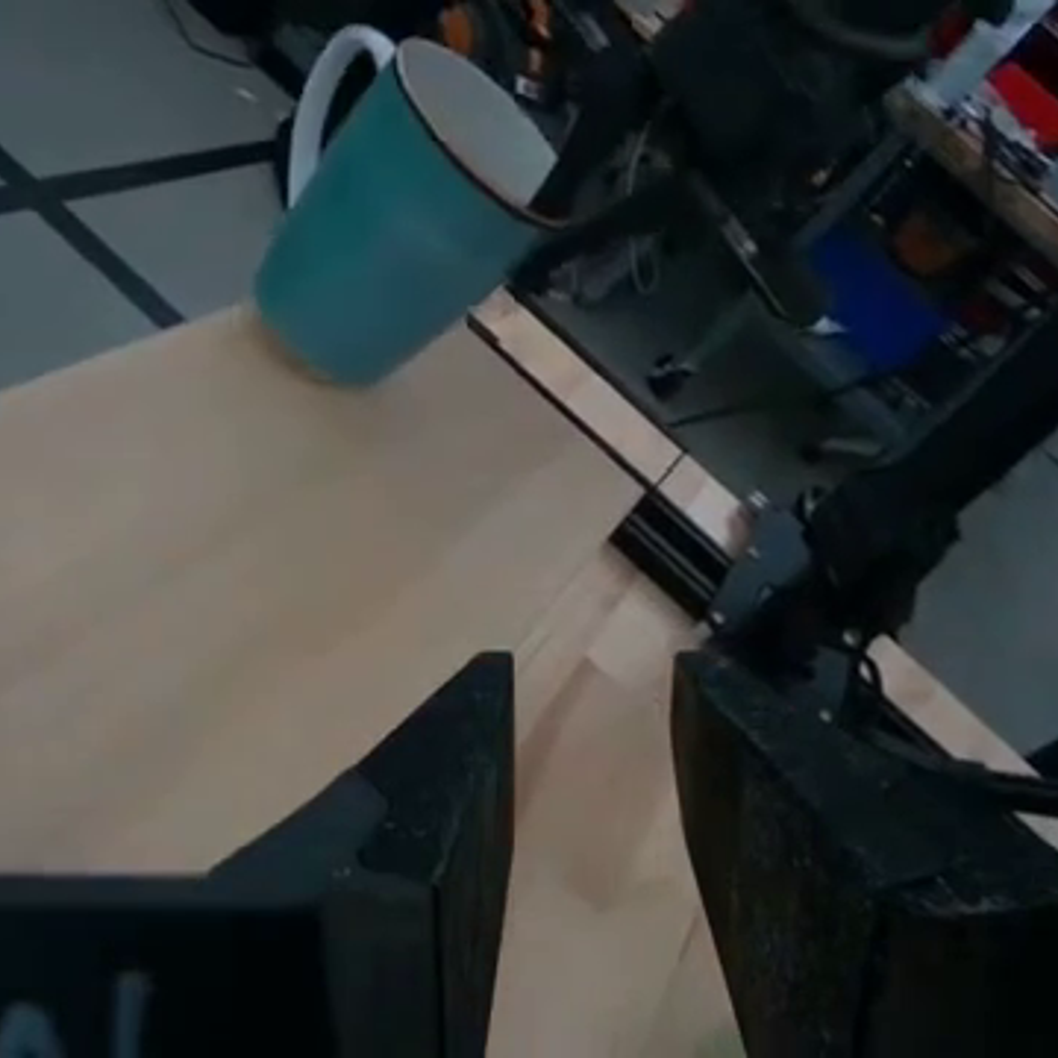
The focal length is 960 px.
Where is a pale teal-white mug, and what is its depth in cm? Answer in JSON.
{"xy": [407, 230], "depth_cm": 36.6}
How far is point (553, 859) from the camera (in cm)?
51.9
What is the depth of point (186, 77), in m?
2.484
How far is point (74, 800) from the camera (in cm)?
25.9
